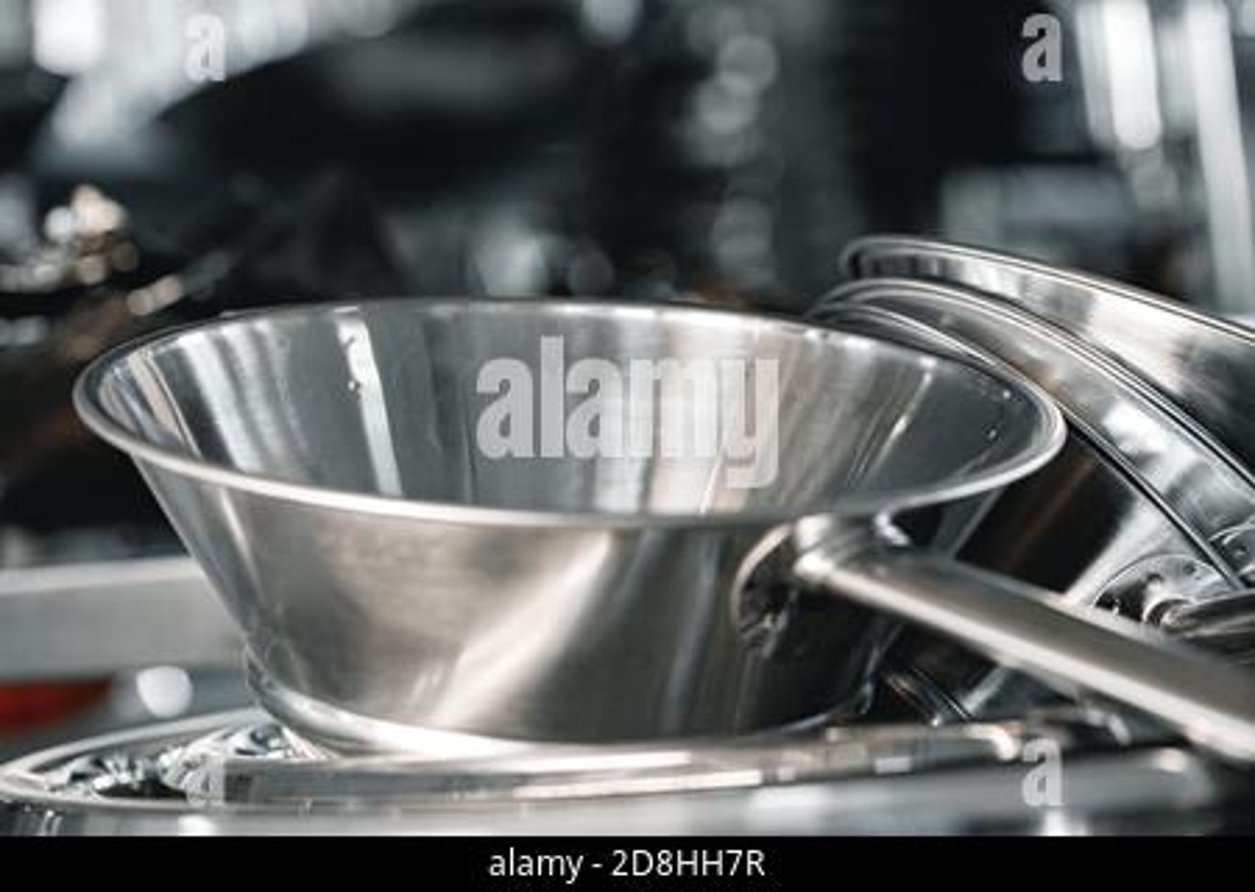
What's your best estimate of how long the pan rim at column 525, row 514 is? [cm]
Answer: 22.0 centimetres
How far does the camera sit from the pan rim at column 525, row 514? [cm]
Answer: 66.0 centimetres
